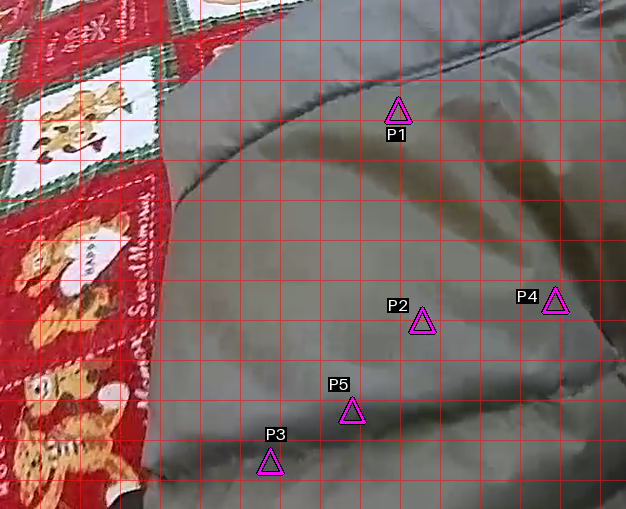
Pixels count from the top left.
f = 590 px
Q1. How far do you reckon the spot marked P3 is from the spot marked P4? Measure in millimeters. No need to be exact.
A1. Approximately 49 mm.

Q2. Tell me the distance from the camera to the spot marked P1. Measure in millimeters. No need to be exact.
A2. Approximately 95 mm.

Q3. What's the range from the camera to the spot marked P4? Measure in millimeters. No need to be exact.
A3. Approximately 86 mm.

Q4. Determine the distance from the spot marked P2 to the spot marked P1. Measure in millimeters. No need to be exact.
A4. Approximately 36 mm.

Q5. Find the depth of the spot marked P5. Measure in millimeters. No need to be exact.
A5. Approximately 78 mm.

